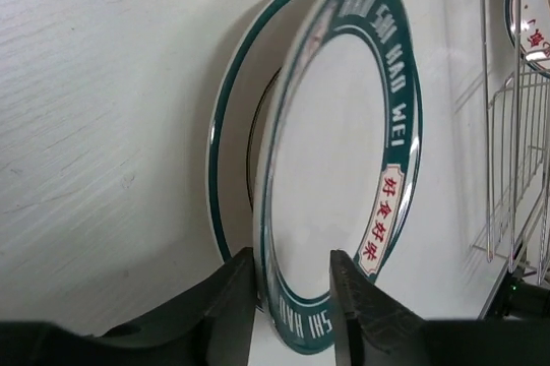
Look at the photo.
Prompt: Taking x to grow rightward, would the offset dx = x_centre - x_object for the lettered-rim plate near (x=383, y=31) be negative or positive?
Response: Negative.

Prompt: If the camera turned away from the lettered-rim plate near (x=383, y=31) by mistake, from which edge of the view would the lettered-rim plate near (x=383, y=31) leave, right or left?
Response: Right.

